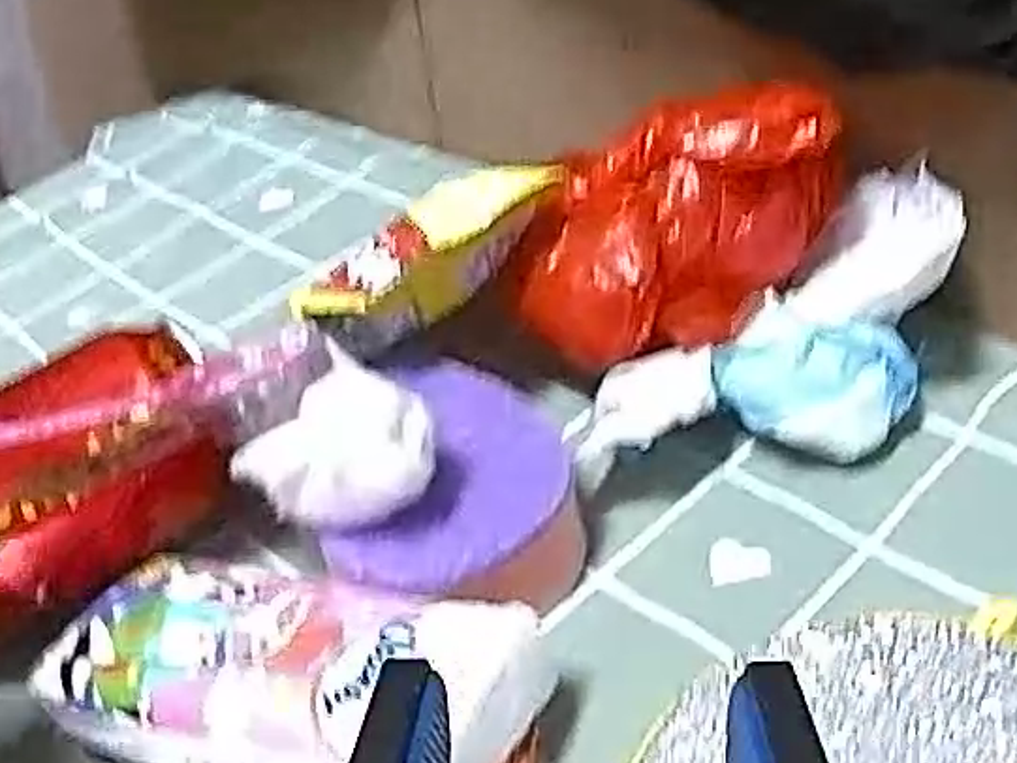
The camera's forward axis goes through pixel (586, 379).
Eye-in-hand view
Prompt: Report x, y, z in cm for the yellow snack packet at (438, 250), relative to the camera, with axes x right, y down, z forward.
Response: (-3.9, -3.8, 30.7)

